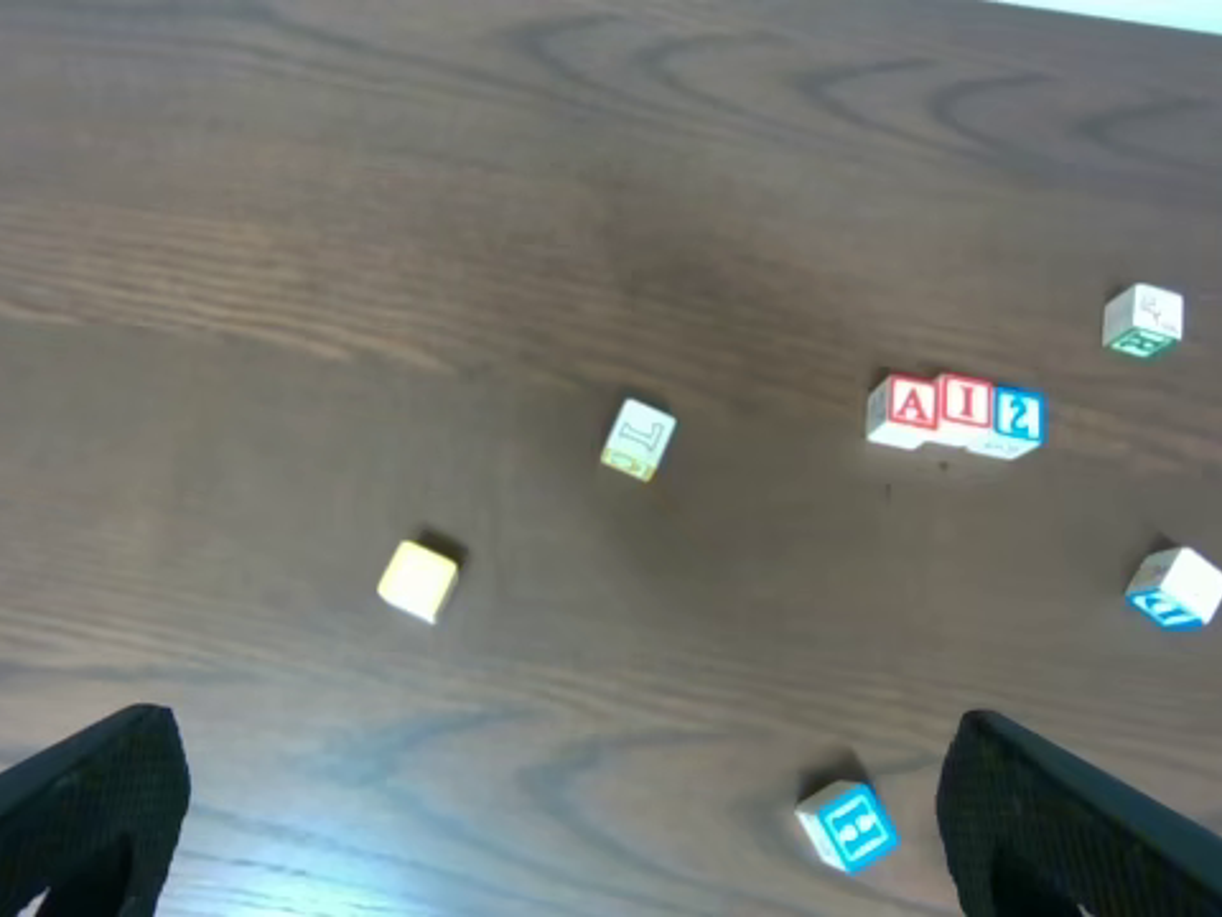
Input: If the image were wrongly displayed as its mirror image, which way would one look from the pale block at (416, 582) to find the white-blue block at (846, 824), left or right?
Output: left
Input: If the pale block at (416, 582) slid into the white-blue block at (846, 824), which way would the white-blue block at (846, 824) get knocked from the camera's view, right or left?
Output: right
